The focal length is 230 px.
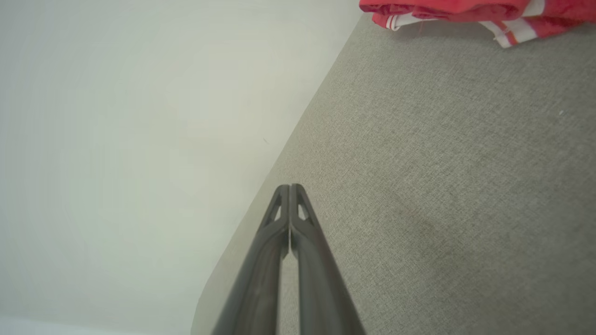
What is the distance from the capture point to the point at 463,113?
0.160m

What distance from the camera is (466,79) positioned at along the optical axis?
0.167m

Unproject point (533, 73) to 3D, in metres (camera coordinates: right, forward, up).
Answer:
(0.142, 0.130, 0.068)

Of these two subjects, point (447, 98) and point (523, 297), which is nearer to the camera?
point (523, 297)

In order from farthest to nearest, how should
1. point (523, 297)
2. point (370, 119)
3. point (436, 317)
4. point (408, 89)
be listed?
1. point (370, 119)
2. point (408, 89)
3. point (436, 317)
4. point (523, 297)

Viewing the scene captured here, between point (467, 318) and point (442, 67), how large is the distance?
190 millimetres

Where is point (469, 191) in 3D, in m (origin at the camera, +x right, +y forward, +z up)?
(0.107, 0.140, -0.004)

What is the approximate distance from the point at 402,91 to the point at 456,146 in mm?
91

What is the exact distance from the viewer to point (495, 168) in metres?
0.132

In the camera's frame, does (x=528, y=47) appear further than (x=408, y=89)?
No

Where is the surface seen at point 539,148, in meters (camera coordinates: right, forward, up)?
(0.130, 0.117, 0.020)

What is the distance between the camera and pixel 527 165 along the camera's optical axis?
0.119m

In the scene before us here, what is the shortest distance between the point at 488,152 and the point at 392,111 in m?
0.104

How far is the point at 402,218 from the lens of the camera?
17.3cm

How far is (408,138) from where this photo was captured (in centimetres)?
19.6

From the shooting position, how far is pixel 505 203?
0.123 m

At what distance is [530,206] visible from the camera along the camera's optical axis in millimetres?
113

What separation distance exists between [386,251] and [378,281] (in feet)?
0.077

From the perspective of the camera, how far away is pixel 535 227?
10.9cm

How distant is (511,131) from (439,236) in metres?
0.076

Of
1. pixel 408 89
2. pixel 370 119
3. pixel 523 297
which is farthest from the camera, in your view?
pixel 370 119

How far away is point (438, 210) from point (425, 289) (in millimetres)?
52

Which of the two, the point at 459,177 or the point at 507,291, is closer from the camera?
the point at 507,291
